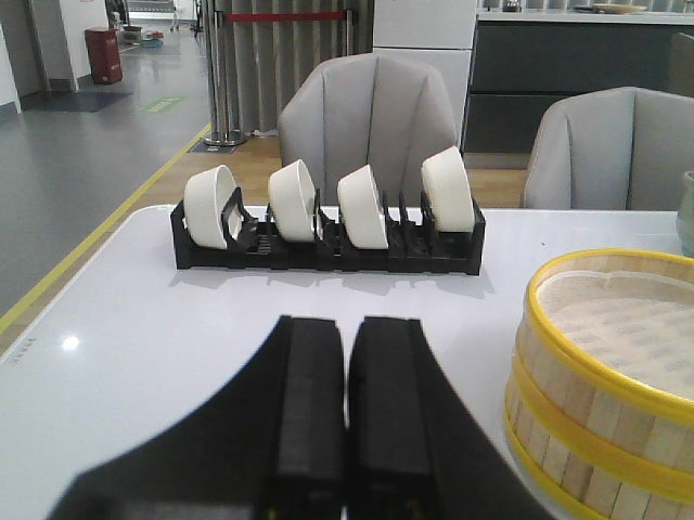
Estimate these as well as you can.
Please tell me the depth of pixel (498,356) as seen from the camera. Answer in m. 0.560 meters
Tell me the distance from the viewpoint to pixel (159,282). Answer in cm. 68.2 centimeters
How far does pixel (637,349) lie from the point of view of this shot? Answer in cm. 42.5 centimeters
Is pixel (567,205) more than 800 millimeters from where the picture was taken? yes
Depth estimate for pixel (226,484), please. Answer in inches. 2.5 inches
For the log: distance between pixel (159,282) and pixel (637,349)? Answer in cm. 53.6 centimeters
